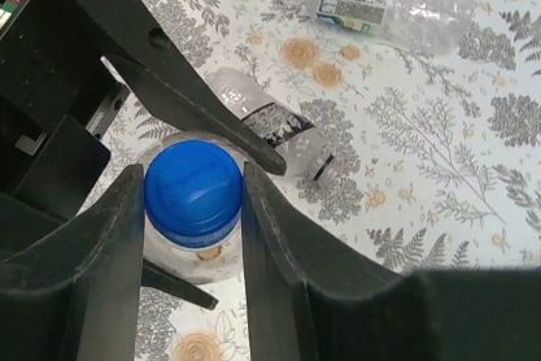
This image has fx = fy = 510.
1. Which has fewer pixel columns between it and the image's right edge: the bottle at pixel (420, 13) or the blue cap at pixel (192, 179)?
The bottle.
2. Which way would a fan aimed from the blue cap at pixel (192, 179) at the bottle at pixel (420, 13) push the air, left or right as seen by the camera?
Right.
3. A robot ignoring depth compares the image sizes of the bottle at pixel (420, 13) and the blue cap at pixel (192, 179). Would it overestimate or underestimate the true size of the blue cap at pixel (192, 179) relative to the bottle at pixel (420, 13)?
Overestimate.
